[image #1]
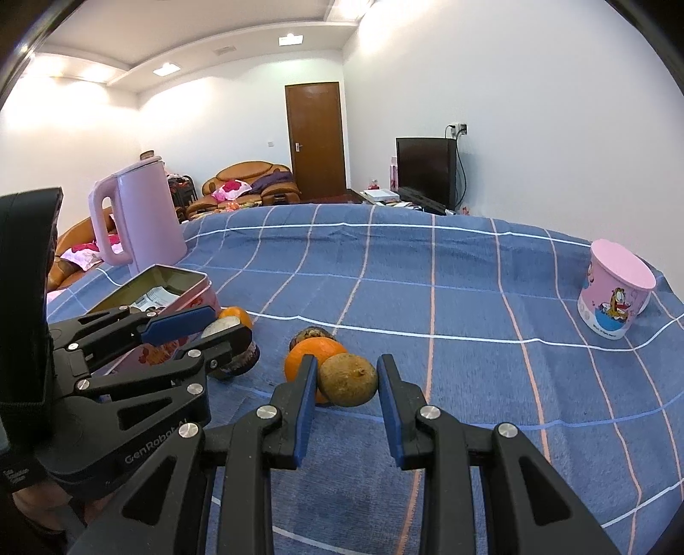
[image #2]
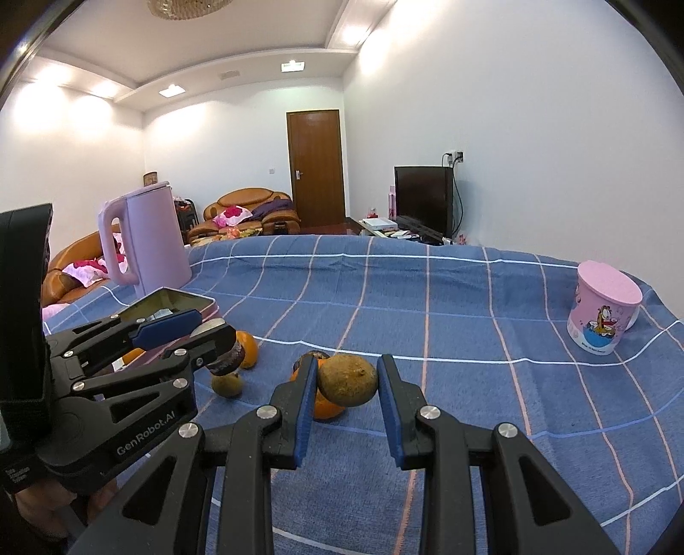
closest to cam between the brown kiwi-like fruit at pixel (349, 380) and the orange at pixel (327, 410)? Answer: the brown kiwi-like fruit
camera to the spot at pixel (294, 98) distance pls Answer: 338.8 cm
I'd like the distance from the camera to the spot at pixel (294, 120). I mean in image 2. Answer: 354.3 cm
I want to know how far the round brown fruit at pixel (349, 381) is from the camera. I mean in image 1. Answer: 10.5 cm
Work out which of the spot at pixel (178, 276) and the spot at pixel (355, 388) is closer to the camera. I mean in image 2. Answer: the spot at pixel (355, 388)
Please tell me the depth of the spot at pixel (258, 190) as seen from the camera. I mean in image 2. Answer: 366.1 cm
